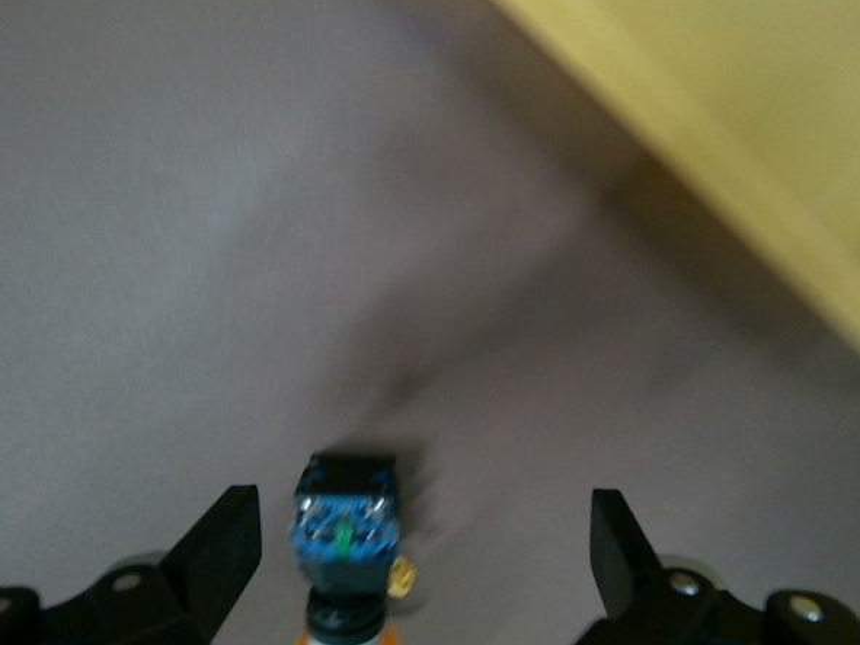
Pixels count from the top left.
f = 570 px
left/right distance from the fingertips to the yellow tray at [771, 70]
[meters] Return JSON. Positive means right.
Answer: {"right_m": 0.113}
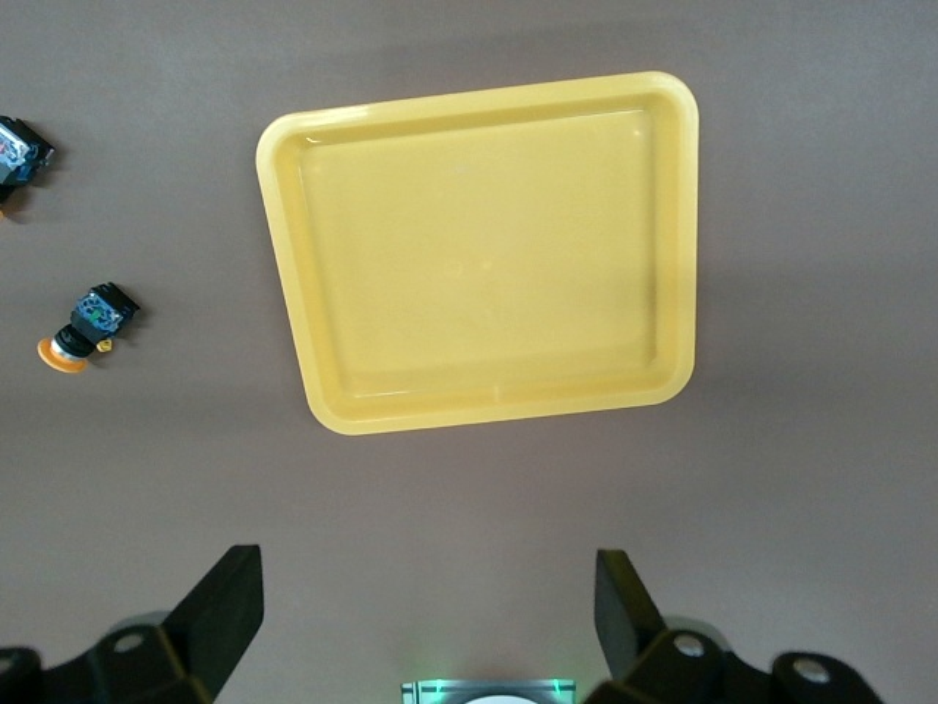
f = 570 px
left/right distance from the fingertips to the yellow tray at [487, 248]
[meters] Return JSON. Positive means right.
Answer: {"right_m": 0.026}
